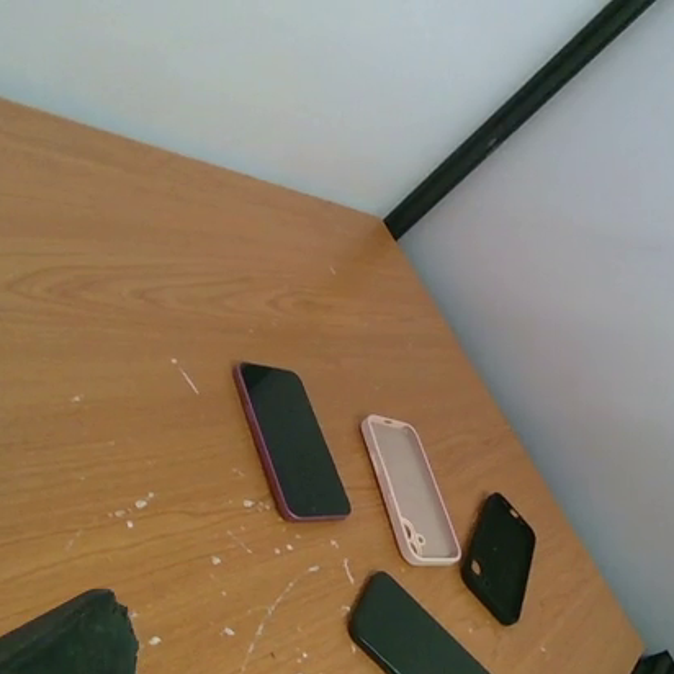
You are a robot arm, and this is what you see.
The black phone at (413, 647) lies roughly 0.428 meters from the fingertips.
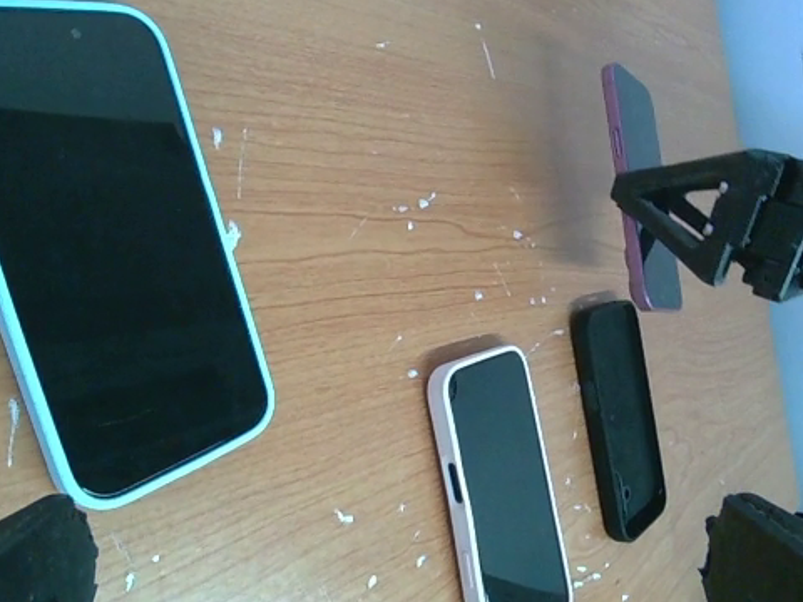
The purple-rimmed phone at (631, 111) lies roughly 0.371 meters from the fingertips.
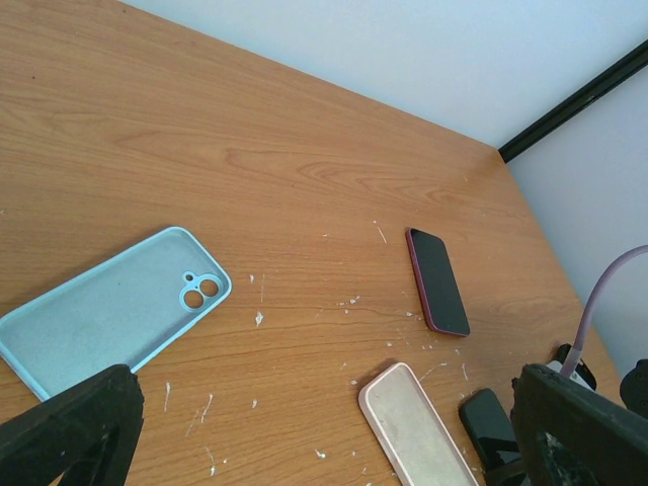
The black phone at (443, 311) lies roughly 0.419 meters from the fingertips.
